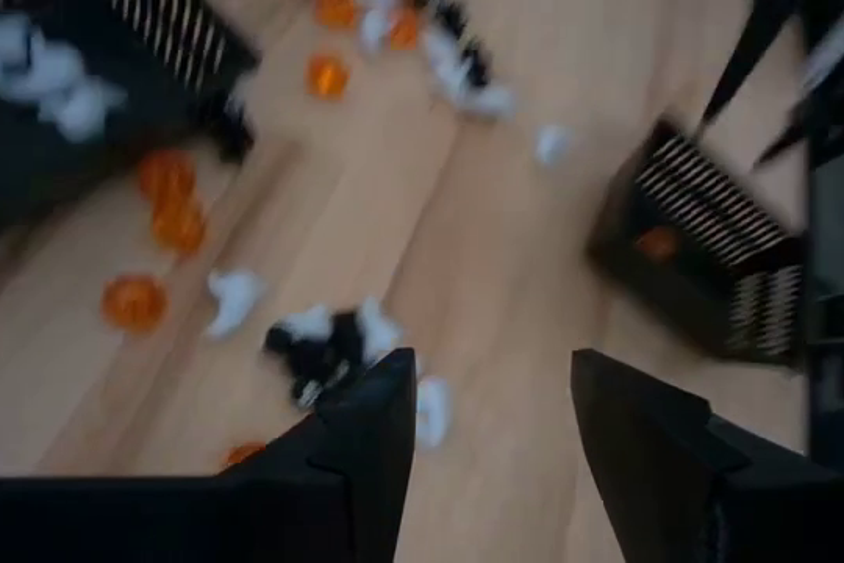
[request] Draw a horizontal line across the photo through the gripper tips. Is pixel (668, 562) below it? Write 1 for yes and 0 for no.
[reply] 1
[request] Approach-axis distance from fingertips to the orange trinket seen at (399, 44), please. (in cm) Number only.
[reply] 25.5
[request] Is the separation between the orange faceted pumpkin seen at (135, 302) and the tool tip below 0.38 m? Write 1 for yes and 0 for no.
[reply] 1
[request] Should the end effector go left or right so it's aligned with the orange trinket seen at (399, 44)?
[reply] left
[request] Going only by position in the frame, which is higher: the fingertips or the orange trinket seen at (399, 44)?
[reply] the orange trinket seen at (399, 44)
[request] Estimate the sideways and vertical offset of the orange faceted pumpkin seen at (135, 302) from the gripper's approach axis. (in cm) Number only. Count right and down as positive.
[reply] [-14.3, 2.1]
